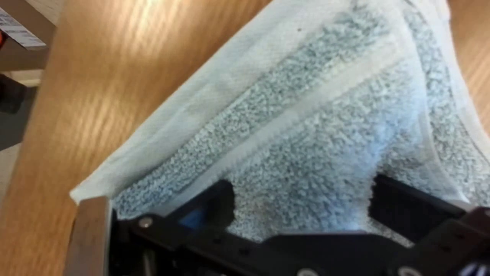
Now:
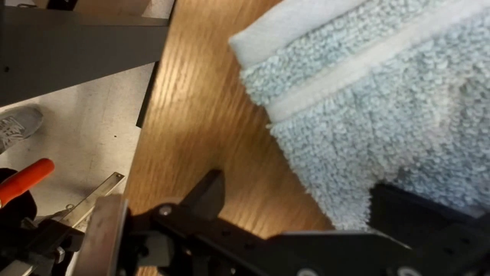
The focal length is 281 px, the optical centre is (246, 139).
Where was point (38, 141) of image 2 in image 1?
out of view
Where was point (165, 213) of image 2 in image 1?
on the gripper
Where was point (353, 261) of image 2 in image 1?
on the gripper
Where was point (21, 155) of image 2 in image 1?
out of view
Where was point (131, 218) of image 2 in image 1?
on the gripper
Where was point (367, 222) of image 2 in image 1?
out of view
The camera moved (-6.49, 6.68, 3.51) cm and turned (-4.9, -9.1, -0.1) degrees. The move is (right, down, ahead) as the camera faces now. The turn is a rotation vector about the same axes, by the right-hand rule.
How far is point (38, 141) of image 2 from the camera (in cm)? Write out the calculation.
In image 1: out of view, so can't triangulate
Estimated depth: about 101.9 cm
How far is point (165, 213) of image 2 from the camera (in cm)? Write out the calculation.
In image 1: it moves with the camera, so can't triangulate
Estimated depth: about 10.3 cm
